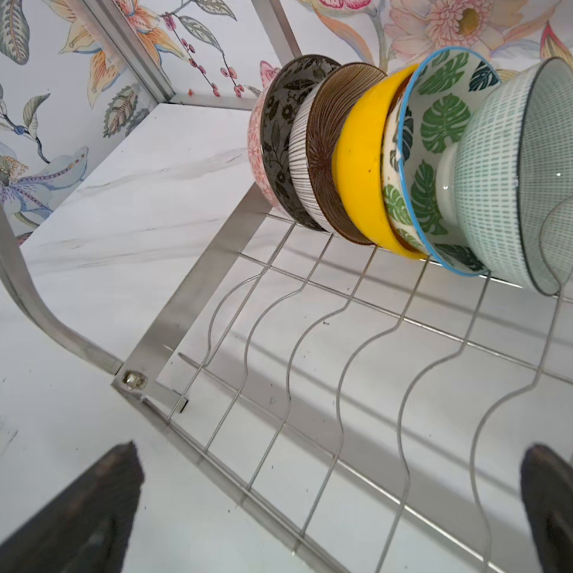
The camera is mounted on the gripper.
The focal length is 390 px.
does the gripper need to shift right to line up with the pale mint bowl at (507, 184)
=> yes
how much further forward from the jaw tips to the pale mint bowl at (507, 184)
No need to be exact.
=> Looks like 10 centimetres.
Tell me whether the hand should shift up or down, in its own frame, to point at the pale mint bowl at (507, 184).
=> It's up.
